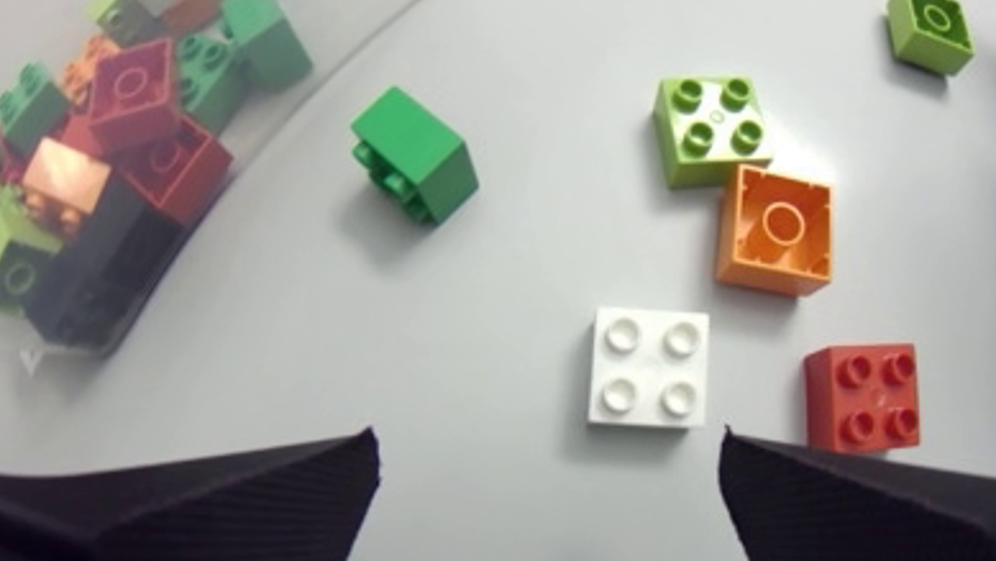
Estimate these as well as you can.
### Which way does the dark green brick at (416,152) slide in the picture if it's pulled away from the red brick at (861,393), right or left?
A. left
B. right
A

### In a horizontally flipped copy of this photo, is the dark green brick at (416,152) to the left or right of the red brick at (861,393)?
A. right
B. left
A

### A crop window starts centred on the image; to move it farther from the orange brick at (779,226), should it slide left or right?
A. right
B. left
B

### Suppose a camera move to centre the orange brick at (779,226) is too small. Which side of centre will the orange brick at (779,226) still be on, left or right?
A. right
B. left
A

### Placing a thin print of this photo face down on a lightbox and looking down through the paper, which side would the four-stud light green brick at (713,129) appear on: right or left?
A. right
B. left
B

